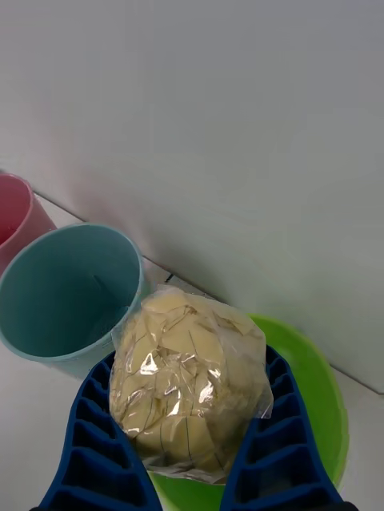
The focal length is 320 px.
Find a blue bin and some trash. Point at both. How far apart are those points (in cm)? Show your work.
Blue bin: pixel (67, 299), depth ≈ 45.6 cm
Trash: pixel (185, 382), depth ≈ 9.4 cm
Gap across the image ≈ 17.6 cm
Depth gap = 45.6 − 9.4 = 36.2 cm
Distance = √(gap across the image² + depth gap²) = √(17.6² + 36.2²) = 40.3 cm
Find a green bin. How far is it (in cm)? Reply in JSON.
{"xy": [321, 416], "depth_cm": 28.0}
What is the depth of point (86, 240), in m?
0.41
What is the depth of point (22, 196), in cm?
47.7
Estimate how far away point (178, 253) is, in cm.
52.3
